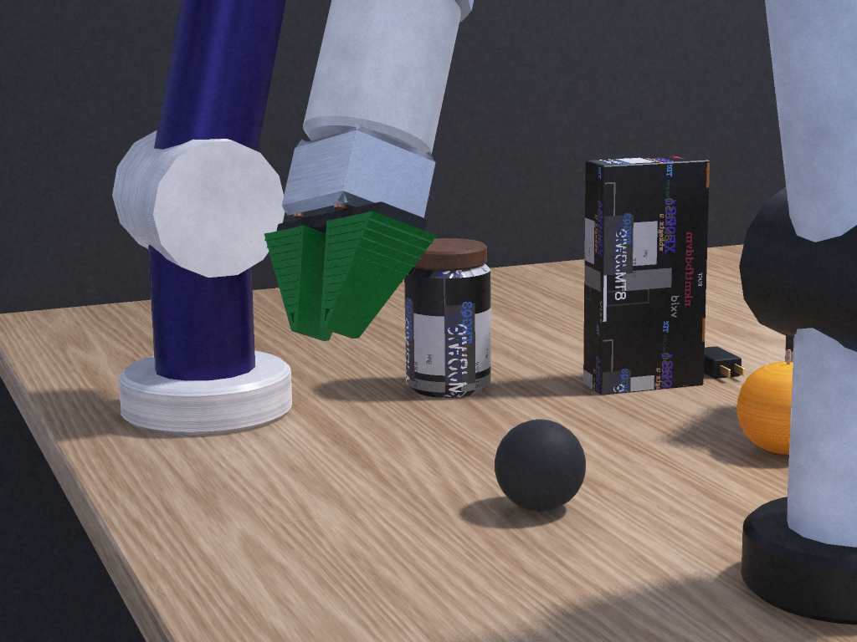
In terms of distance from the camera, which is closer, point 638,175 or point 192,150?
point 192,150

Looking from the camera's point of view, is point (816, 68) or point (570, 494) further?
point (570, 494)

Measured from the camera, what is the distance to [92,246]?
5.086ft

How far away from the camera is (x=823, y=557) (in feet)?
2.590

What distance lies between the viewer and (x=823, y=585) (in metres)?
0.789

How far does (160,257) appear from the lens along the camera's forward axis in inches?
44.41

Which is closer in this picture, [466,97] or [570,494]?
[570,494]

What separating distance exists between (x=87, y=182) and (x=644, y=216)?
613 mm

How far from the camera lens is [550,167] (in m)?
1.727

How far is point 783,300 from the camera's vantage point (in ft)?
2.618

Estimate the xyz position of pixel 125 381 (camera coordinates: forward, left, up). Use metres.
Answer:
(1.148, 0.224, -0.045)

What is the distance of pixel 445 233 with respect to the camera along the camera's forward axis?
66.74 inches

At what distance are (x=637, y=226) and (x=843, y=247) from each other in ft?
1.432

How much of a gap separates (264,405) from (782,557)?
45.9cm

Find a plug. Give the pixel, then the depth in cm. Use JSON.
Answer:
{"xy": [721, 363], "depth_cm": 125.6}

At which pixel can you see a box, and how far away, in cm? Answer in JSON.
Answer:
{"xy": [645, 272], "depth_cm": 120.3}

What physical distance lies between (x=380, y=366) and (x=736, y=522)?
1.458 feet

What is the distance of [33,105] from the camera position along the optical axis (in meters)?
1.501

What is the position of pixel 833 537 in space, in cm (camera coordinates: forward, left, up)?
(80.5, -21.1, -11.3)
